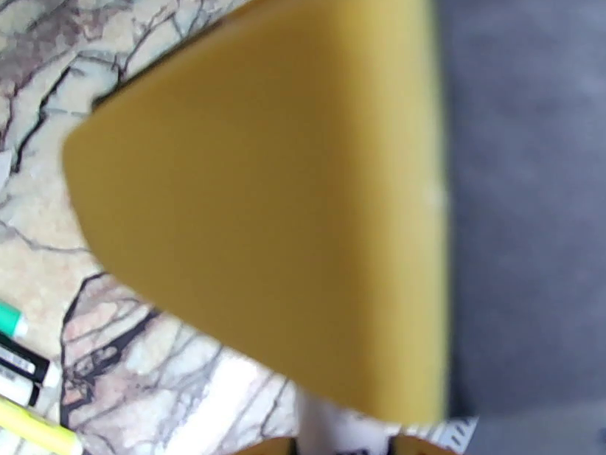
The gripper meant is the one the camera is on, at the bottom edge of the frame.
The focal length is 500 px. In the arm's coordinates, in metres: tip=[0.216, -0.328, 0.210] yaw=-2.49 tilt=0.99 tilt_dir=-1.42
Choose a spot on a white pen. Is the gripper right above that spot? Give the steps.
White pen: pixel (342, 445)
Going straight down, the gripper lands at: (319, 438)
Error right in the picture ~ -0.009 m (measured parallel to the ground, though from here the point appears right of the landing spot)
Error up in the picture ~ 0.001 m
Picture right, in the arm's axes = (cos(yaw), sin(yaw)) = (cos(-2.49), sin(-2.49)) = (-0.795, -0.606)
Picture up, in the arm's axes = (-sin(yaw), cos(yaw)) = (0.606, -0.795)
Move = error right * picture right + error up * picture up = -0.009 * (-0.795, -0.606) + 0.001 * (0.606, -0.795) = (0.008, 0.005) m
Goal = tip + move = (0.216, -0.328) + (0.008, 0.005) = (0.224, -0.323) m
Distance to move = sqrt(0.008**2 + 0.005**2) = 0.009 m
Lined up (within 0.02 m)? 0.009 < 0.02, so yes
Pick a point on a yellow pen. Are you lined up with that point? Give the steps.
Yellow pen: pixel (27, 424)
Going straight down, the gripper lands at: (319, 438)
Error right in the picture ~ -0.049 m
Error up in the picture ~ -0.023 m (measured parallel to the ground, though from here the point appears above the landing spot)
Picture right, in the arm's axes = (cos(yaw), sin(yaw)) = (cos(-2.49), sin(-2.49)) = (-0.795, -0.606)
Picture up, in the arm's axes = (-sin(yaw), cos(yaw)) = (0.606, -0.795)
Move = error right * picture right + error up * picture up = -0.049 * (-0.795, -0.606) + (-0.023) * (0.606, -0.795) = (0.025, 0.048) m
Goal = tip + move = (0.216, -0.328) + (0.025, 0.048) = (0.241, -0.280) m
Distance to move = sqrt(0.025**2 + 0.048**2) = 0.054 m
Lined up (within 0.02 m)? 0.054 >= 0.02, so no
